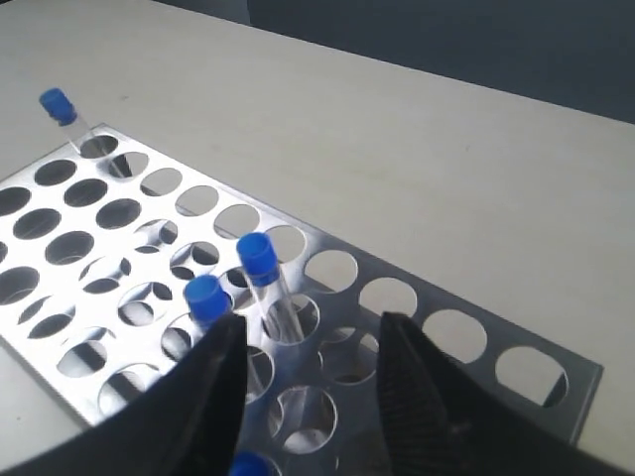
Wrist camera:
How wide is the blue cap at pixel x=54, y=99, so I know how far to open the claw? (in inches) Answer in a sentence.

The width across the blue cap at pixel x=54, y=99 works out to 0.4 inches.

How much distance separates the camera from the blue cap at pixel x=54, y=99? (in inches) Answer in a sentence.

The camera is separated from the blue cap at pixel x=54, y=99 by 9.3 inches.

